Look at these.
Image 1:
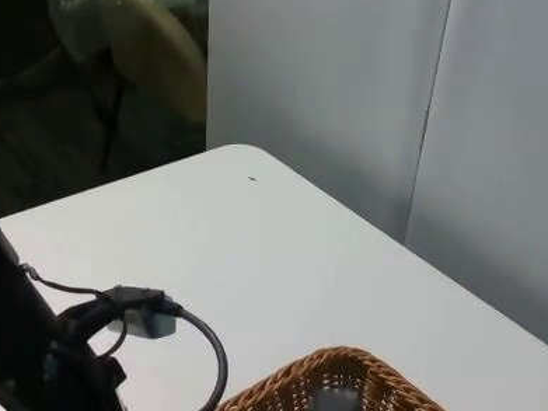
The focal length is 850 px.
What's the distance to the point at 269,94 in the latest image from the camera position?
It's roughly 115.9 centimeters from the lens.
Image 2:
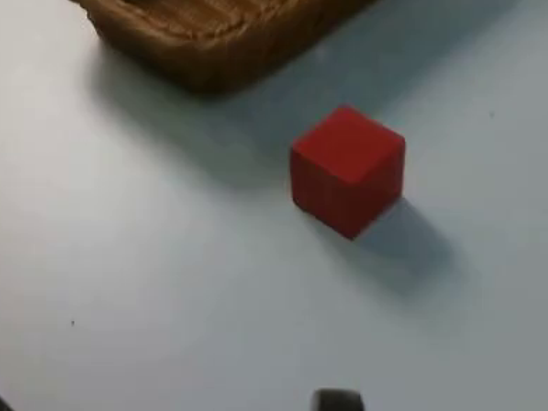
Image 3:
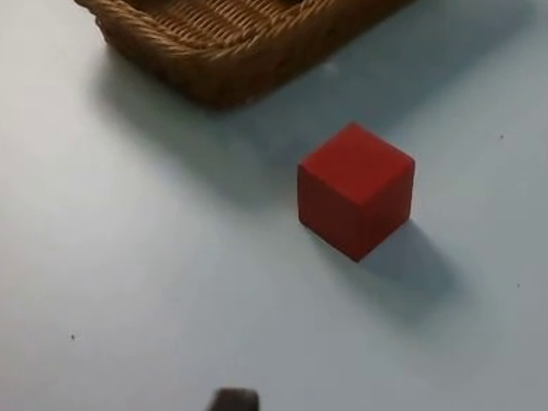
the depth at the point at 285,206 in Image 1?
Somewhere near 99.0 centimeters.
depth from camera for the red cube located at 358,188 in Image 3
It's 48.3 centimeters away.
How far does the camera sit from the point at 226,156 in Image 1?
Depth: 107.6 centimeters.
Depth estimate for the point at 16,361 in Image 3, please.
Maybe 47.3 centimeters.
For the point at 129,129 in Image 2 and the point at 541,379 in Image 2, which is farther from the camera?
The more distant is the point at 129,129 in Image 2.
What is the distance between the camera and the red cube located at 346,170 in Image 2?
The depth is 48.9 centimeters.
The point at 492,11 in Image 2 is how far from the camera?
66.3 centimeters, roughly.
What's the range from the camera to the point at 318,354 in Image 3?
It's about 46.7 centimeters away.
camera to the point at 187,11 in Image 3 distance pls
67.3 centimeters from the camera.
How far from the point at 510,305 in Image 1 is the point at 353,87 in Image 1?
Estimated: 31.2 centimeters.
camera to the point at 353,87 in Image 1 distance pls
Looks like 101.6 centimeters.
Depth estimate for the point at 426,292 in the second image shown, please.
Depth: 48.7 centimeters.
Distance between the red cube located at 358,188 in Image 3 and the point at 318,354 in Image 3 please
roughly 9.6 centimeters
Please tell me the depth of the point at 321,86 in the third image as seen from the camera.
62.3 centimeters or so.
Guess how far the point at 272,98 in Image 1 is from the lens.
That's 115.9 centimeters.
